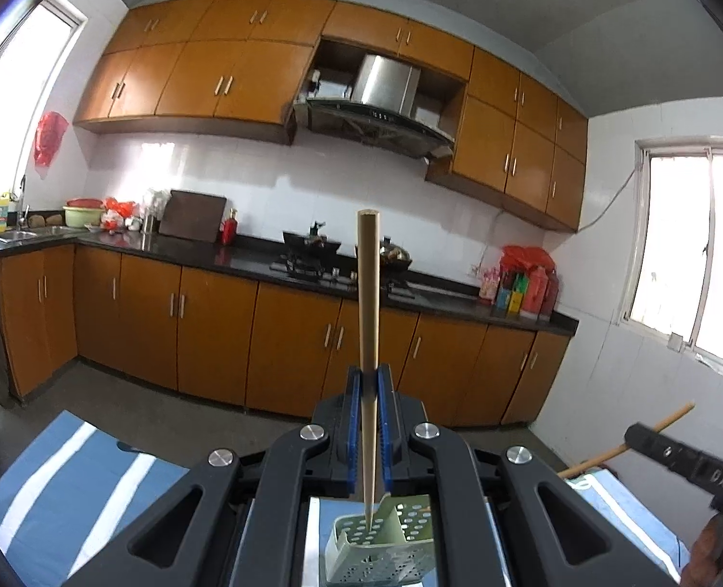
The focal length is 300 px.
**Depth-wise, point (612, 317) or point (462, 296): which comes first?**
point (612, 317)

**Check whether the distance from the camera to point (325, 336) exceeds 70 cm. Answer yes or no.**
yes

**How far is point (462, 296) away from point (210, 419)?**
about 173 cm

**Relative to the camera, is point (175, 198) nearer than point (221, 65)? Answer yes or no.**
no

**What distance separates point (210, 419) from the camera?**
about 126 cm

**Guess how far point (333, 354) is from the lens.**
about 139 cm

